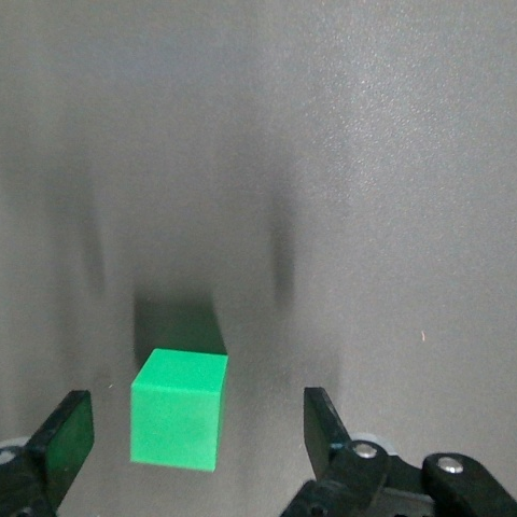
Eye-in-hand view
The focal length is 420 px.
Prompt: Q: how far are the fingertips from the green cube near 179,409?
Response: approx 9 mm

